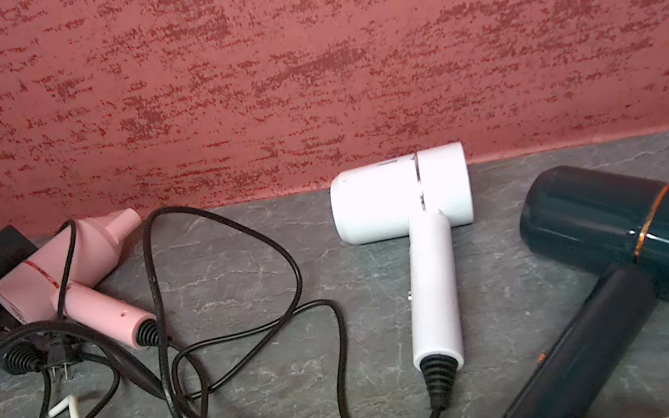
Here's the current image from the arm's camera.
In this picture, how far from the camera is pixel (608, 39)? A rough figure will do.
17 inches.
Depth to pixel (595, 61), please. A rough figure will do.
17 inches.
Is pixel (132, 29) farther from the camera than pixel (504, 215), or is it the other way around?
Pixel (132, 29).
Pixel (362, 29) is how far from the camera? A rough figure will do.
18 inches.
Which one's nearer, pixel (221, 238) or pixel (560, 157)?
Pixel (560, 157).
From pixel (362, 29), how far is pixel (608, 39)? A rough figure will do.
9 inches.
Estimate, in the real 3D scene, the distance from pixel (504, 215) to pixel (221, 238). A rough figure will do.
12 inches.
